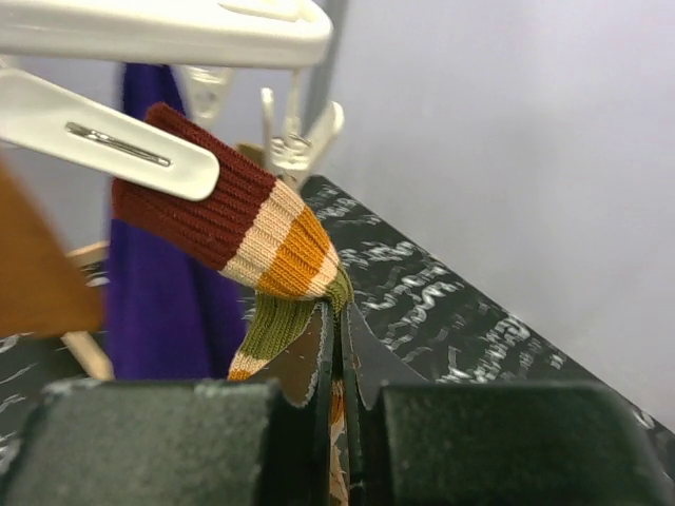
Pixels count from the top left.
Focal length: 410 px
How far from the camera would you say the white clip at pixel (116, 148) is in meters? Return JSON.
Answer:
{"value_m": 0.110}
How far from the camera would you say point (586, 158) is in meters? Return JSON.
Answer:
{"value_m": 0.549}
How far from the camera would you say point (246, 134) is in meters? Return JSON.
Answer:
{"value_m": 0.772}
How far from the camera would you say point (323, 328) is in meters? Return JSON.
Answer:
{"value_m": 0.115}
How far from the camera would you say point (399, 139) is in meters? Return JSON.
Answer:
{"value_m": 0.746}
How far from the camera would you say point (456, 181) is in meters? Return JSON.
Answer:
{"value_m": 0.698}
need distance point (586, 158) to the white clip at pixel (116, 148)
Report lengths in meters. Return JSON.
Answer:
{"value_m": 0.596}
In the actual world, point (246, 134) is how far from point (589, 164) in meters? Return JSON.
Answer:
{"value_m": 0.567}
